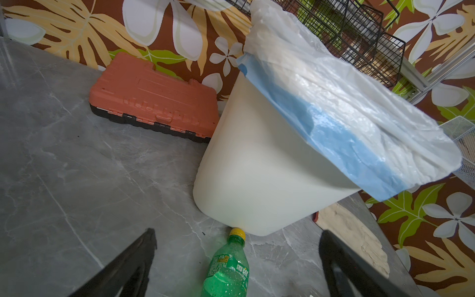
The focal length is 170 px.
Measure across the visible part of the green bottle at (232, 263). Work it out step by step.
True size ≈ 5.7 cm
Edges: (211, 261), (248, 266)
Size in pixels = √((248 − 211)² + (266 − 261)²) = 37 px
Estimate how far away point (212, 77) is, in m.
0.509
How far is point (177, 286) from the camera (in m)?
0.237
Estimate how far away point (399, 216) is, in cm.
62.7
